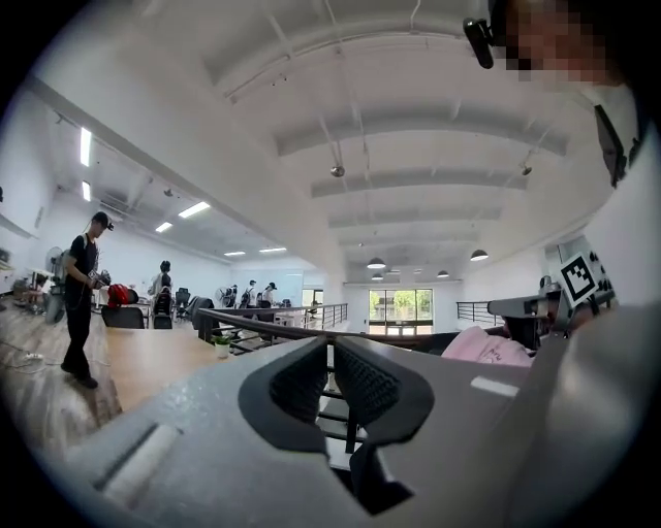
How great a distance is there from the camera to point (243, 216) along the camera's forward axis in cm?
196.4

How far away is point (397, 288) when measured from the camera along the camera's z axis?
7.333m

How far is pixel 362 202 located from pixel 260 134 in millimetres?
3065

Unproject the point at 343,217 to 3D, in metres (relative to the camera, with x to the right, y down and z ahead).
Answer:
(0.405, -1.496, 5.144)

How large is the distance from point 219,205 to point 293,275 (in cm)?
516.9

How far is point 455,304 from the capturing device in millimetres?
6700

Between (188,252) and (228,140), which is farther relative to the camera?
(188,252)

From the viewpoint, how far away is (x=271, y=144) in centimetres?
228.5

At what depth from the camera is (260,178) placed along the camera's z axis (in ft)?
7.394

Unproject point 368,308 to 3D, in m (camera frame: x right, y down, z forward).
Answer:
(1.861, 2.419, 7.597)

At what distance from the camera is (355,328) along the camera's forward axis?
7.611 m

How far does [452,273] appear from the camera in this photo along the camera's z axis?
675.4 centimetres

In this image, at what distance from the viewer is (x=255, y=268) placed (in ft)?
22.843

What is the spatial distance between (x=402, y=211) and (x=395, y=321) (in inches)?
214.16

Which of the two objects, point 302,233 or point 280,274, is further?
point 280,274

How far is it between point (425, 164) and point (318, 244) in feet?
11.468

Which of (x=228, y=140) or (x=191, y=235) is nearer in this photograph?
(x=228, y=140)

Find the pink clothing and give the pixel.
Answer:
(485, 347)
